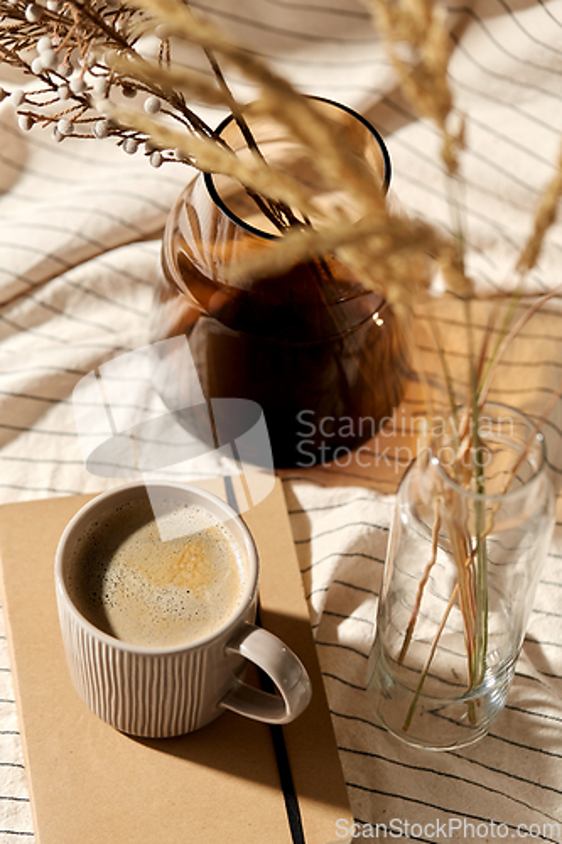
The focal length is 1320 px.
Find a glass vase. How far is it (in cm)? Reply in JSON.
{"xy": [281, 316], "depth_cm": 67.4}
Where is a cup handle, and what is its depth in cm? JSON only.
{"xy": [275, 670], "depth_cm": 57.3}
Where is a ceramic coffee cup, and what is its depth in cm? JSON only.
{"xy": [176, 665], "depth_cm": 57.6}
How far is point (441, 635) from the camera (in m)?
0.63
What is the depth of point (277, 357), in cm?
68.4
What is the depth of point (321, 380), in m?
0.70
